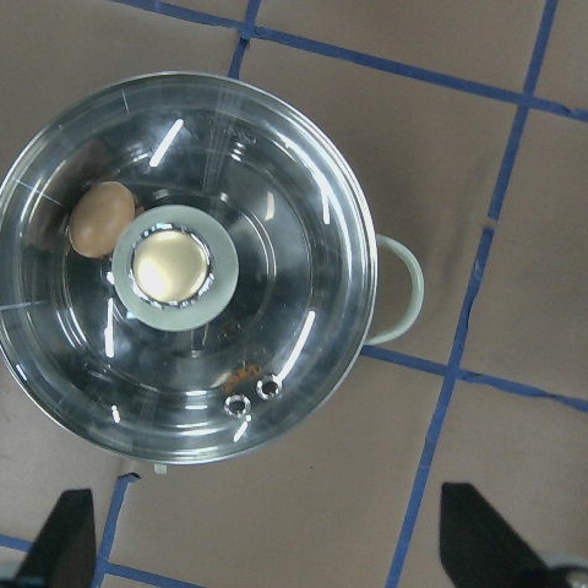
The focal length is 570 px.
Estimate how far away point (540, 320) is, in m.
0.48
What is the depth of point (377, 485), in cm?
48.0
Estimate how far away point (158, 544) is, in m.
0.48
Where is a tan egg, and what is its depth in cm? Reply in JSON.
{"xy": [104, 211], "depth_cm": 40.7}
